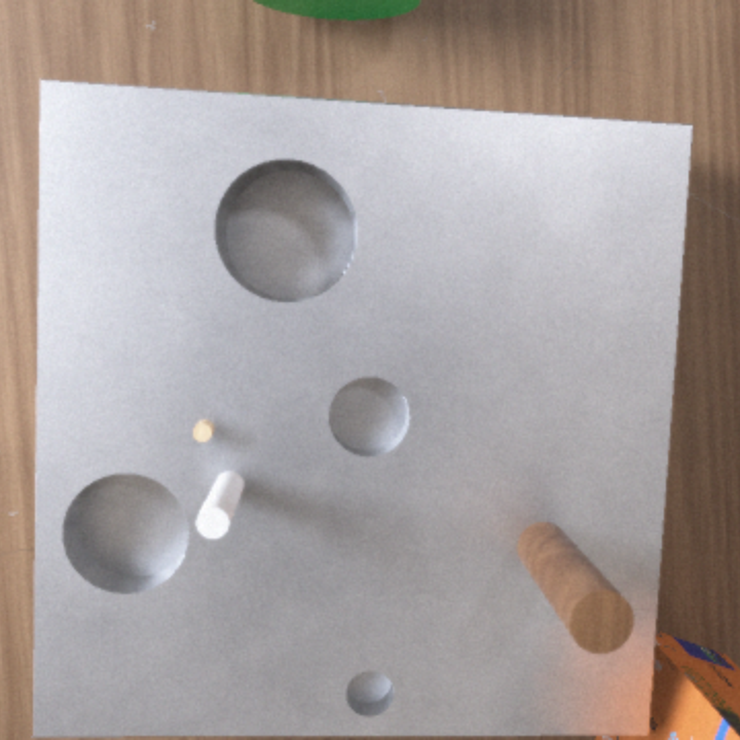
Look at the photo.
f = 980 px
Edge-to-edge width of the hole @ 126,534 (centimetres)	2.9
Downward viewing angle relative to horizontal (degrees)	84
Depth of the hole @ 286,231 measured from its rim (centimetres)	2.7
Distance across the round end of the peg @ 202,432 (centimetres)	0.4
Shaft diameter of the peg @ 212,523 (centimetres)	0.6
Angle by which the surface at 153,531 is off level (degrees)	0
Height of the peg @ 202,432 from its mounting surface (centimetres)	0.6
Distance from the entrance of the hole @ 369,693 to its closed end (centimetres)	0.8
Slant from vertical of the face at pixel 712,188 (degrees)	90
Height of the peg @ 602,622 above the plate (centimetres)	5.2
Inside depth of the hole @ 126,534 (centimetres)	1.3
